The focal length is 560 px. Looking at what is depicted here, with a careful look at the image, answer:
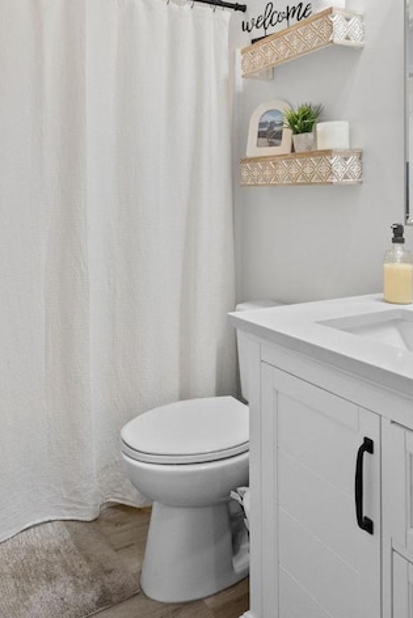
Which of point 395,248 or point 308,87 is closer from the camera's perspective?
point 395,248

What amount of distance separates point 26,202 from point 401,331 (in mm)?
1279

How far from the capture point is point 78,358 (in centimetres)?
207

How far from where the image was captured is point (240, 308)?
1.90 metres

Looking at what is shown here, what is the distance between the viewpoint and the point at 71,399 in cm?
210

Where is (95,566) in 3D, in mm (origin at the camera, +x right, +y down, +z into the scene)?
(-354, 774, 1924)

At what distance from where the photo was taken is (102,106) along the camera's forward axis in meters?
1.97

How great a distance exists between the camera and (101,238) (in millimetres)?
2056

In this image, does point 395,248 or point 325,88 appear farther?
point 325,88

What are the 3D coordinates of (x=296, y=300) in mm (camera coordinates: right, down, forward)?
(320, -49, 2035)

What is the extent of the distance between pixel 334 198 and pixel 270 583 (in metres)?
1.07

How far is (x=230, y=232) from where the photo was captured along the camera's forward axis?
2273mm

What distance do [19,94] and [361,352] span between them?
1.47 meters

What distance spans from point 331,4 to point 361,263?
2.62 feet

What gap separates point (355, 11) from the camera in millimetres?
1575

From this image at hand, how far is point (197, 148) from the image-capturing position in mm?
2155

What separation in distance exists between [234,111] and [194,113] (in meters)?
0.19

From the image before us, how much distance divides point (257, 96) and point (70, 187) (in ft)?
2.76

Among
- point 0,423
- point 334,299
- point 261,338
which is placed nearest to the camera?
point 261,338

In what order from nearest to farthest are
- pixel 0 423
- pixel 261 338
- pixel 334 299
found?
pixel 261 338 < pixel 334 299 < pixel 0 423

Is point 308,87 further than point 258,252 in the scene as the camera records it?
No

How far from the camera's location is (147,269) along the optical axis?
215 cm

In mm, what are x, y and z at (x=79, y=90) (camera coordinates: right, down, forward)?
(-467, -804, 1910)
